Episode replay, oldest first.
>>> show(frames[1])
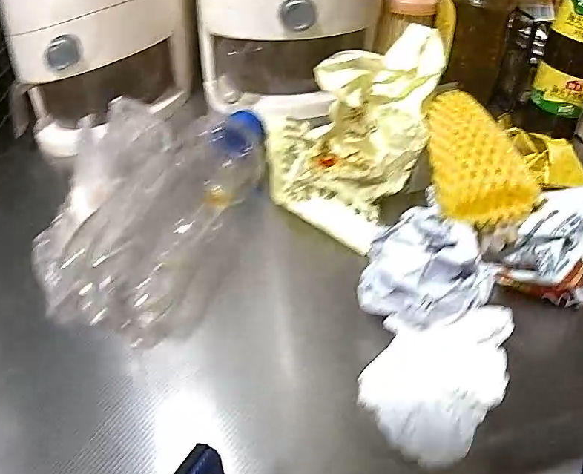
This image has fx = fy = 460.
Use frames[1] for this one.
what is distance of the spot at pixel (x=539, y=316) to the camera 8.2 inches
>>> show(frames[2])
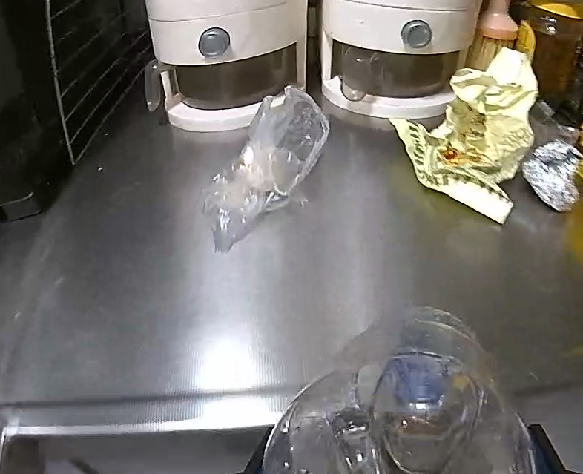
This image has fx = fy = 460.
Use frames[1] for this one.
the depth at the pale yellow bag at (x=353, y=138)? 10.9 inches
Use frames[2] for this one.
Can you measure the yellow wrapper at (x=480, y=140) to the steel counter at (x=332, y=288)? 6.8 inches
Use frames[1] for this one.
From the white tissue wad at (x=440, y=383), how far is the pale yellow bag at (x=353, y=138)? 6.5 inches
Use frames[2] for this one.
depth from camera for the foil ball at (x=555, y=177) 12.0 inches
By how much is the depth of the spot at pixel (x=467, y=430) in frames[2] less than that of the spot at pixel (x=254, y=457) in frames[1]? 3.4 inches
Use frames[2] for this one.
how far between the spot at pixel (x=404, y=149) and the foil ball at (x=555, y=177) 5.2 inches
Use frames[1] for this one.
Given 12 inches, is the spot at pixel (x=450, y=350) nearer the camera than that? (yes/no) yes
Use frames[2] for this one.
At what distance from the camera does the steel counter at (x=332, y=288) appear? 10.7 inches
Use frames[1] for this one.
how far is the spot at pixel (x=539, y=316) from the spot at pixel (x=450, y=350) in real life 2.8 inches
